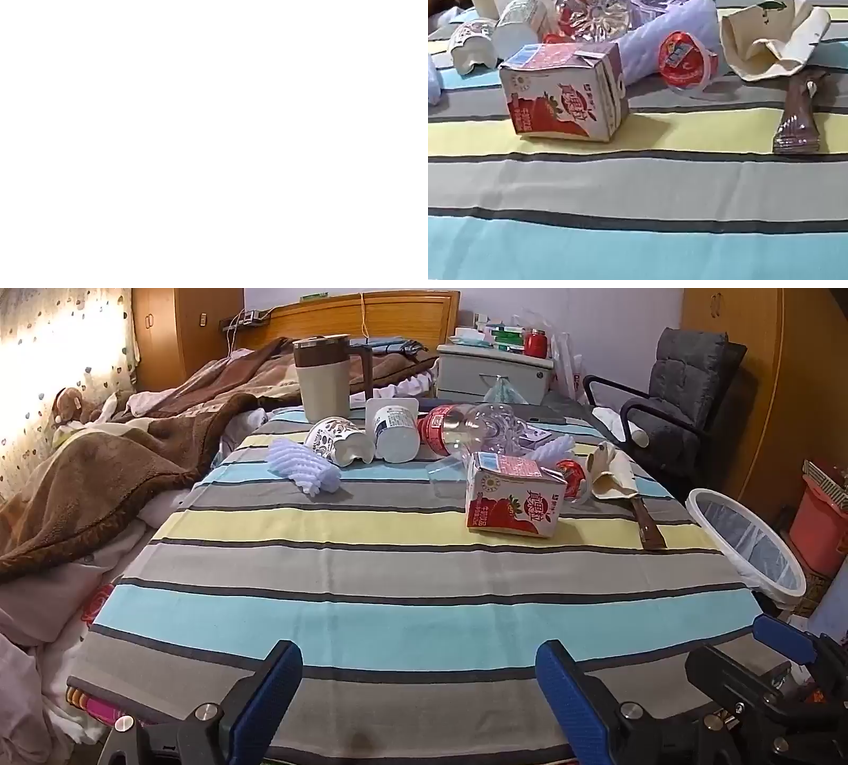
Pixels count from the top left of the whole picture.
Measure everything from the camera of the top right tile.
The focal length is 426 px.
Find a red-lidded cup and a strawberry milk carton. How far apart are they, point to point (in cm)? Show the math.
Red-lidded cup: pixel (685, 59), depth ≈ 28.0 cm
Strawberry milk carton: pixel (565, 97), depth ≈ 24.2 cm
Offset in the image plane ≈ 8.0 cm
Depth offset = 28.0 - 24.2 = 3.8 cm
Straight-line distance = √(offset in the image plane² + depth offset²) = √(8.0² + 3.8²) = 8.9 cm
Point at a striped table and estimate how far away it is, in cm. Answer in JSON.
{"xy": [675, 218], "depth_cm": 19.7}
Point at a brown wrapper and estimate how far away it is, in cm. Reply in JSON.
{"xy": [799, 125], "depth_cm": 22.7}
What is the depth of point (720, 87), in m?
0.288
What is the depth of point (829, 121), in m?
0.241
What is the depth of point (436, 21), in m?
0.628
